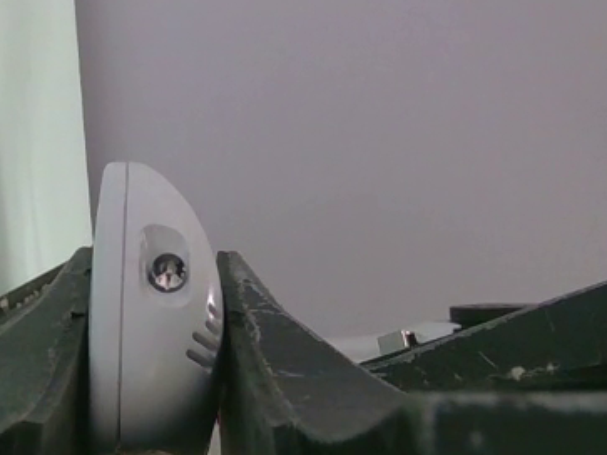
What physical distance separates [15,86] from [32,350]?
0.55 meters

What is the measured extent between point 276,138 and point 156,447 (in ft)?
2.42

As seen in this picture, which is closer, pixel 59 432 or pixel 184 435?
pixel 59 432

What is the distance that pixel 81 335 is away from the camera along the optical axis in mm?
98

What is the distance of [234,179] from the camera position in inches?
32.67

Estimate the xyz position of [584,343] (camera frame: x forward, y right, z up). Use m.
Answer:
(0.191, 0.066, -0.028)

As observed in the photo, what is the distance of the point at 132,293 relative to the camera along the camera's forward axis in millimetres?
97

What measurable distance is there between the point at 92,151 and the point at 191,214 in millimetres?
752

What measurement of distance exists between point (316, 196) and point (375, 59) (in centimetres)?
16.7

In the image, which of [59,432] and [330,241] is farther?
[330,241]

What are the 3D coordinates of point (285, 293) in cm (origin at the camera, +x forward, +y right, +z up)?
(84.6, -2.5, -7.5)

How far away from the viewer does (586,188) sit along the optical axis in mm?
843

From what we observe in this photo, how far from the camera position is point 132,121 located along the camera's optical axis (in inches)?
32.20

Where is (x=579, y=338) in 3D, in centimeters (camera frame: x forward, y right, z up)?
(19.1, 6.5, -2.6)

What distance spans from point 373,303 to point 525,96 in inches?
11.09

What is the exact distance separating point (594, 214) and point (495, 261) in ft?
0.38

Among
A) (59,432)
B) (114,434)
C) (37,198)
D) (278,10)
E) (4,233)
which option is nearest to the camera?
(59,432)

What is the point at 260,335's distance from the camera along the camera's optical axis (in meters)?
0.10

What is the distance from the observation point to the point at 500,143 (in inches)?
32.85

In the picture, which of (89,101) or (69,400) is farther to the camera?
(89,101)

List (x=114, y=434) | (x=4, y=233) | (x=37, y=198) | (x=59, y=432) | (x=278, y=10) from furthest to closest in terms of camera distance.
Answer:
(x=278, y=10)
(x=37, y=198)
(x=4, y=233)
(x=114, y=434)
(x=59, y=432)

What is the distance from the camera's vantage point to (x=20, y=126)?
22.98 inches

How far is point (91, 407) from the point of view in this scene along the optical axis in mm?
97
